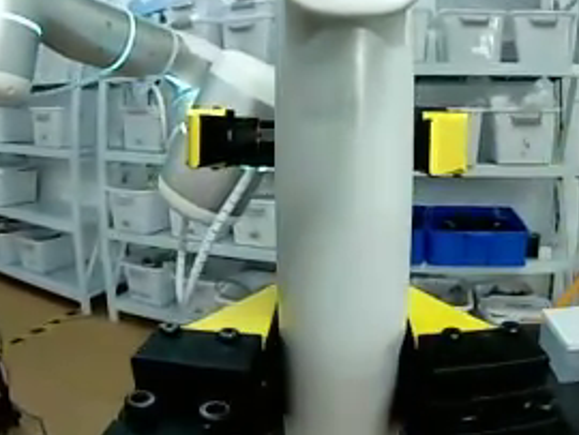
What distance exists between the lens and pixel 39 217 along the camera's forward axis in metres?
2.520

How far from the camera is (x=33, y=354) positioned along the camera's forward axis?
1.927 meters

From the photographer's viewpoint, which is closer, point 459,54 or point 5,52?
point 5,52

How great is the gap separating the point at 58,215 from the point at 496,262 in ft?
8.026

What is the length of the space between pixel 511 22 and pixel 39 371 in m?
2.621

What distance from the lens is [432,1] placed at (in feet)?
6.915

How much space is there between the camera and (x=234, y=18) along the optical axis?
191.1 centimetres

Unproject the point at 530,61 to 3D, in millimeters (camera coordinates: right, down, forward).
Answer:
(998, -621, 1598)

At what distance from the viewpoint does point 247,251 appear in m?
2.099

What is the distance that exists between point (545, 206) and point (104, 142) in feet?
7.784

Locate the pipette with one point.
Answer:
[342,268]

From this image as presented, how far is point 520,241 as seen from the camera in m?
1.667

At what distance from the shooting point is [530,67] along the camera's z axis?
5.165ft

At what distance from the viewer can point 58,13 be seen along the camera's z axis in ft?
1.608

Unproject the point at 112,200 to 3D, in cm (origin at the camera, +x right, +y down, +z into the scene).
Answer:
(-94.6, -5.9, 229.6)

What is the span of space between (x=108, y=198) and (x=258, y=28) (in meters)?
1.220

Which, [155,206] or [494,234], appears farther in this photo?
[155,206]

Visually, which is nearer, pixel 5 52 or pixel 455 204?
pixel 5 52
